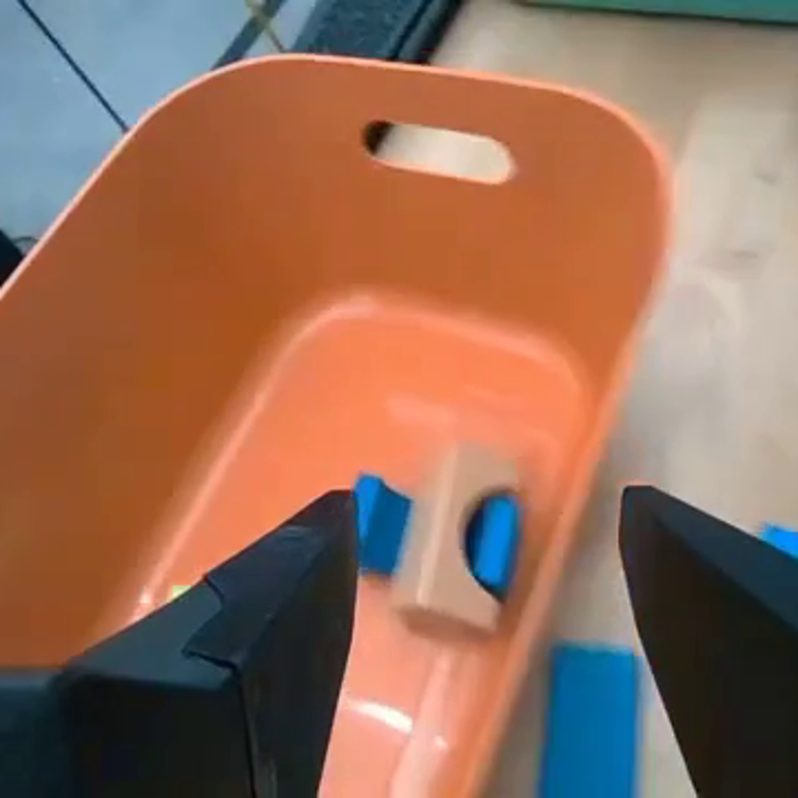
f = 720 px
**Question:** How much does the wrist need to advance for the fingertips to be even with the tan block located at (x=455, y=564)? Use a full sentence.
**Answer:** Along the tool axis, the tan block located at (x=455, y=564) sits beyond the tool tip by 11.2 cm.

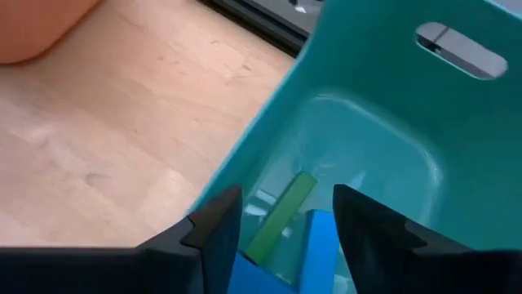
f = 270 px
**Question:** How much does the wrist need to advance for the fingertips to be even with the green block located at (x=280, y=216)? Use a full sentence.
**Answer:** Along the tool axis, the green block located at (x=280, y=216) sits beyond the tool tip by 7.9 cm.

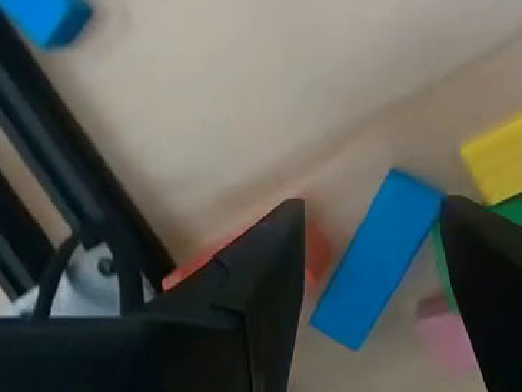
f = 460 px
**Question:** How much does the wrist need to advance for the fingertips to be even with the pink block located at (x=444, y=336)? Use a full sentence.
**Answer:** Along the tool axis, the pink block located at (x=444, y=336) sits beyond the tool tip by 6.2 cm.

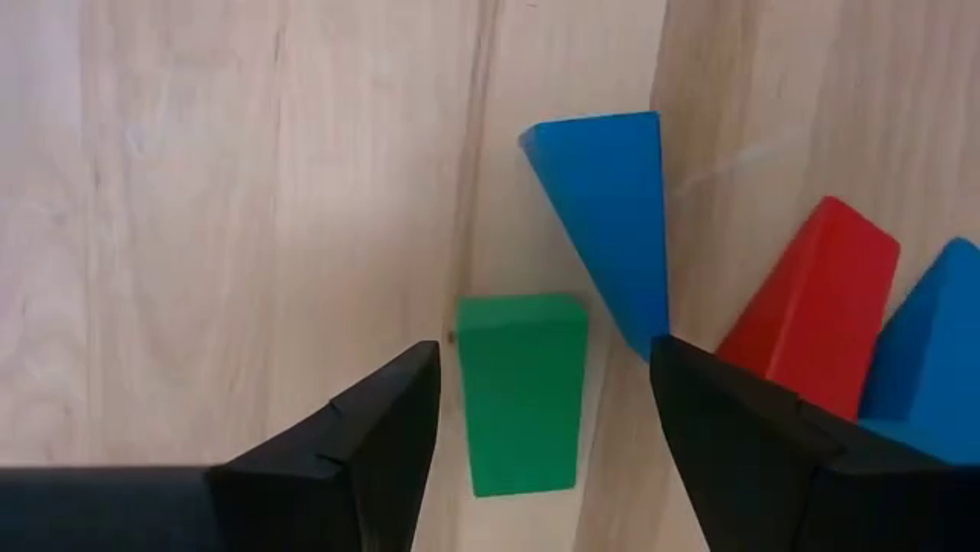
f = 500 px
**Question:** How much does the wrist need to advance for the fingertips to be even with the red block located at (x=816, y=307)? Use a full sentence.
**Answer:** Along the tool axis, the red block located at (x=816, y=307) sits beyond the tool tip by 2.2 cm.

